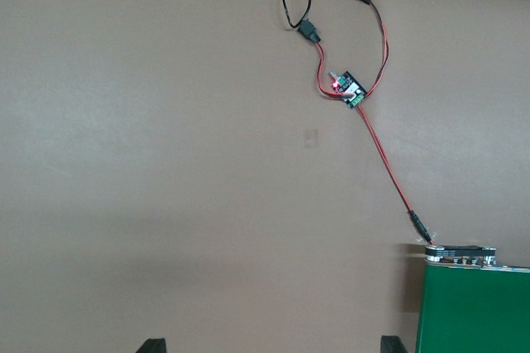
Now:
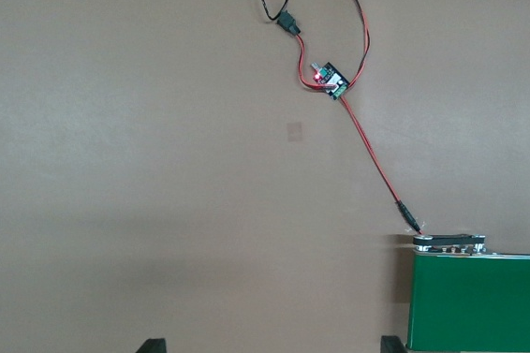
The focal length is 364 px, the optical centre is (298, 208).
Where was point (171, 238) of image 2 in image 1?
[184, 239]
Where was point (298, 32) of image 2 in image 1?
[318, 40]
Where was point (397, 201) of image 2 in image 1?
[409, 211]
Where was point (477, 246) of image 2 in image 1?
[487, 258]
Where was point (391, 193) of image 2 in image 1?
[404, 202]
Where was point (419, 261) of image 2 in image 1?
[429, 271]
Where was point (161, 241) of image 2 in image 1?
[173, 241]
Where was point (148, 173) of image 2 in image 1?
[163, 174]
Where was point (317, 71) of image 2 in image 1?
[336, 80]
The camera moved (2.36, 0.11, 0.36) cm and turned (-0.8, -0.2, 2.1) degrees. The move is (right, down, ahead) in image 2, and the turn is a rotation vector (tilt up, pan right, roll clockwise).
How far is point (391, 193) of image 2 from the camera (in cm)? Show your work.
Same point in image 1: (404, 202)
Lens distortion: small
With the camera's turn undone = (404, 202) rotated by (0.8, 0.2, -2.1) degrees = (405, 193)
Disparity in x = 405 − 391 = 14 px
Pixels from centre = 405 − 298 = 107 px
Depth = (focal length × move right − pixels from centre × move ahead) ÷ disparity = (364 × 2.36 − 107 × 0.36) ÷ 14 = (859.04 − 38.52) ÷ 14 = 820.52 ÷ 14 = 58.6 cm
